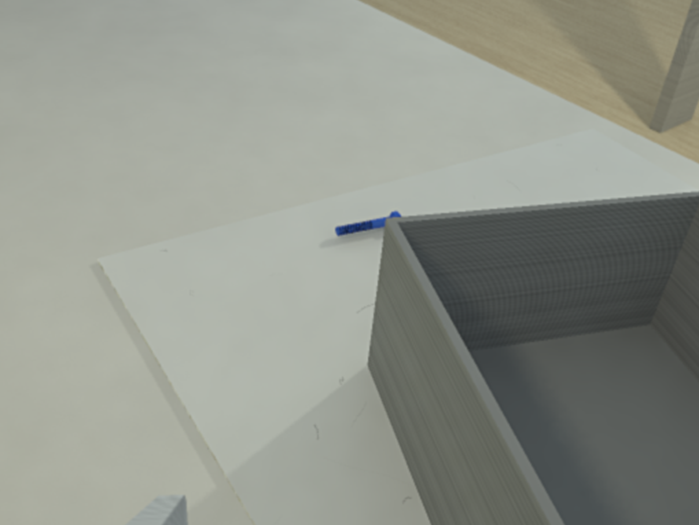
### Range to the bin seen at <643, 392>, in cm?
Approximately 36.4 cm.

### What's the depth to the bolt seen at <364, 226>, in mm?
Approximately 453 mm.

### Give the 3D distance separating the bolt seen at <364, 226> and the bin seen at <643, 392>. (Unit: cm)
Approximately 18.2 cm.

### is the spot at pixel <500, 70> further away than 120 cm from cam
Nope.

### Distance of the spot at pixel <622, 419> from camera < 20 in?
Yep.

